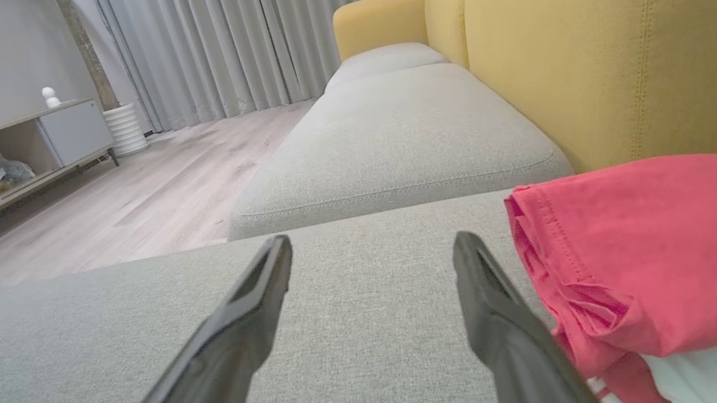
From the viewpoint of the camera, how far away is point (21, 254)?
1.70 meters

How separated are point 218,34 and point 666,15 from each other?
12.047 ft

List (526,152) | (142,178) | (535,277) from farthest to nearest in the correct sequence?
(142,178) > (526,152) > (535,277)

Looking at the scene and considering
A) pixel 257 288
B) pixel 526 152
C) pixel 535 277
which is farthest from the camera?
pixel 526 152

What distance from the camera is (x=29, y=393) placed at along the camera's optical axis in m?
0.28

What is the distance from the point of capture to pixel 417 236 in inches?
14.20

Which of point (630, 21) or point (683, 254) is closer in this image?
point (683, 254)

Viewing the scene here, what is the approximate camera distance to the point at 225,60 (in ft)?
11.85

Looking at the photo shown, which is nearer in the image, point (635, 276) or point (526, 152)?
point (635, 276)

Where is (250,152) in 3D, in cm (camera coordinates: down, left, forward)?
(-29.0, 63.3, 238.8)

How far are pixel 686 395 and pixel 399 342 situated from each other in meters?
0.14

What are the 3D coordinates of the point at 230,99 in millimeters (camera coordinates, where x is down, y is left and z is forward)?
(-933, 1176, 3739)

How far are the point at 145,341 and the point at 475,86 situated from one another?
3.041ft

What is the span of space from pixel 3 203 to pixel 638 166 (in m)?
2.64

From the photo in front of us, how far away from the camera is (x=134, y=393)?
25.5cm

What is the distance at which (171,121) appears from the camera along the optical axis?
383.8 centimetres

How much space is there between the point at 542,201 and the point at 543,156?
409mm

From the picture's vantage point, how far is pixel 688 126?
492 millimetres

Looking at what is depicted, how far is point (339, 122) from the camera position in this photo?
0.89 m

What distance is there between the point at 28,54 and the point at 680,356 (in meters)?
3.65

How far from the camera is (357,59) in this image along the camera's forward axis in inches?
88.90

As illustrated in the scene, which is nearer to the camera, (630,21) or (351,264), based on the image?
(351,264)

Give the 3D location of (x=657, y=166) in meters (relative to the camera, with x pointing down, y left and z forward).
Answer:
(-0.021, -0.177, 0.232)
